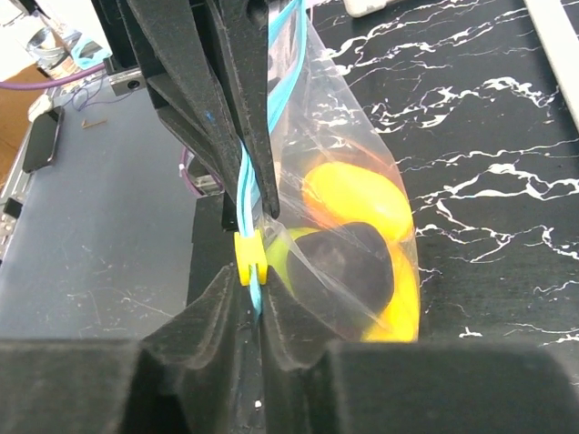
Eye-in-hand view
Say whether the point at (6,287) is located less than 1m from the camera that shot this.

Yes.

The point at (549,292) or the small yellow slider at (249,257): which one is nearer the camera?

small yellow slider at (249,257)

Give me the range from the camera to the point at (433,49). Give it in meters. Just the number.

0.488

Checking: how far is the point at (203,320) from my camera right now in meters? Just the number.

0.088

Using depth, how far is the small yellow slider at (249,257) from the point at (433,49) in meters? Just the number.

0.454

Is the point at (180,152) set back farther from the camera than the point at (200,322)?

Yes.

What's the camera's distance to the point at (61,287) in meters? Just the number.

0.529

